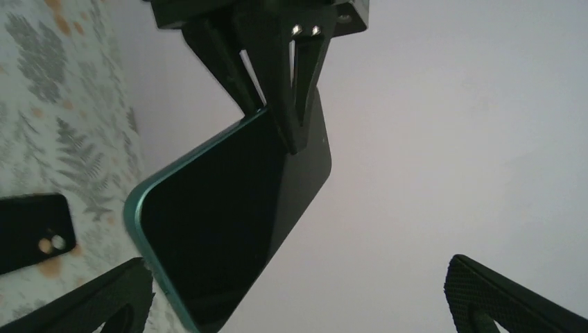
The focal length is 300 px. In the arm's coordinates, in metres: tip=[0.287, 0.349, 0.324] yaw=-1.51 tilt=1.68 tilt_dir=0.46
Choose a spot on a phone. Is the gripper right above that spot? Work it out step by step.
Phone: pixel (37, 235)
Spot straight below the gripper: left of the image
Error right in the image ~ -0.038 m, ignoring height (the point only appears right of the landing spot because of the viewpoint)
Error up in the image ~ 0.230 m
Image right, in the arm's axes = (cos(yaw), sin(yaw)) = (cos(-1.51), sin(-1.51)) = (0.061, -0.998)
Image up, in the arm's axes = (-sin(yaw), cos(yaw)) = (0.998, 0.061)
Move = error right * image right + error up * image up = -0.038 * (0.061, -0.998) + 0.230 * (0.998, 0.061) = (0.227, 0.052) m
New position = tip + move = (0.287, 0.349) + (0.227, 0.052) = (0.514, 0.401) m
Length of the move = sqrt(0.227**2 + 0.052**2) = 0.233 m
Lined up (within 0.02 m)? 0.233 >= 0.02, so no
